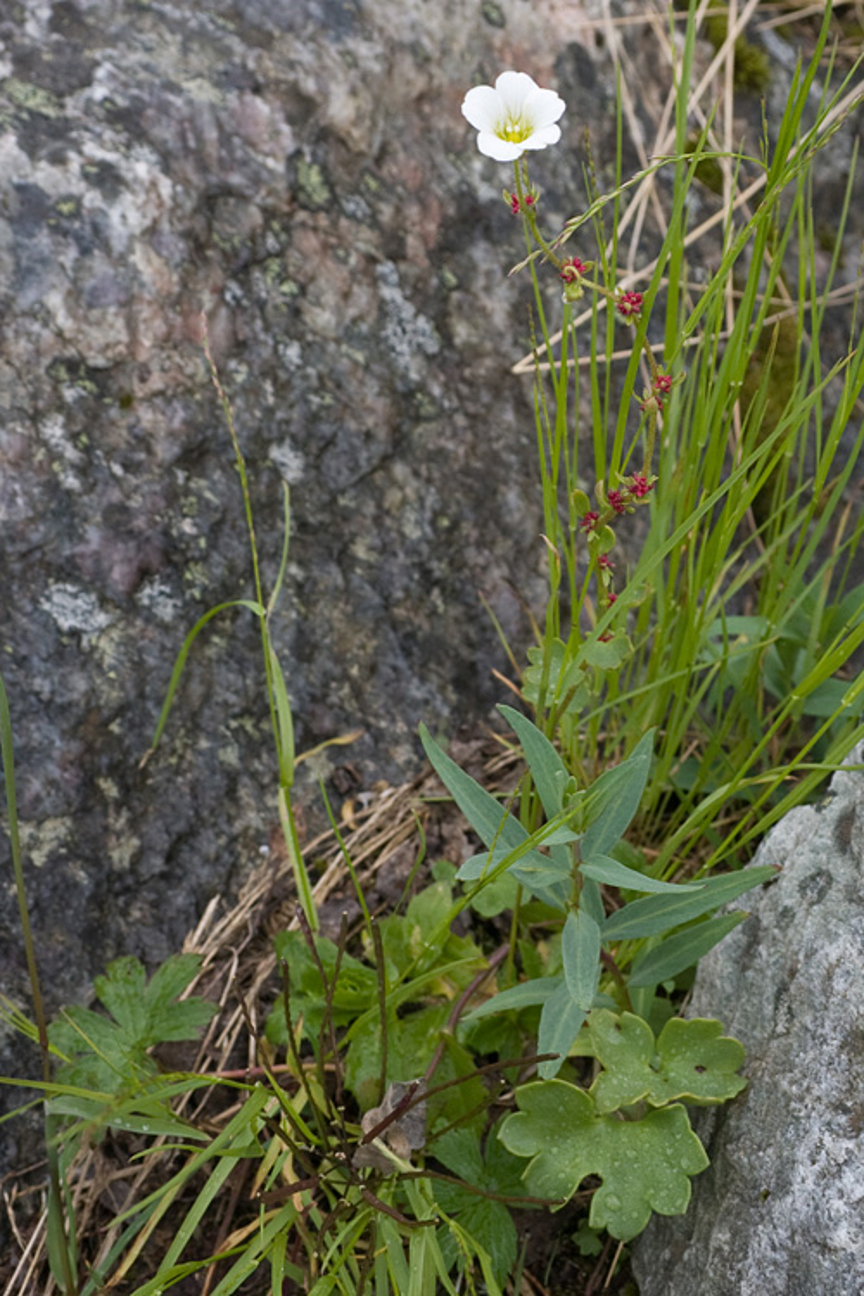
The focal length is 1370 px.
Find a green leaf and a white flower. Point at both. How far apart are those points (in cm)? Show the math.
Green leaf: at (605, 1155), depth ≈ 33.2 cm
White flower: at (514, 116), depth ≈ 32.4 cm
Gap across the image ≈ 24.9 cm
Depth gap = 33.2 − 32.4 = 0.8 cm
Straight-line distance = √(gap across the image² + depth gap²) = √(24.9² + 0.8²) = 24.9 cm
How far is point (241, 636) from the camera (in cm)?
43.8
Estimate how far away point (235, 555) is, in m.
0.43
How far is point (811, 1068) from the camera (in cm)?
32.4
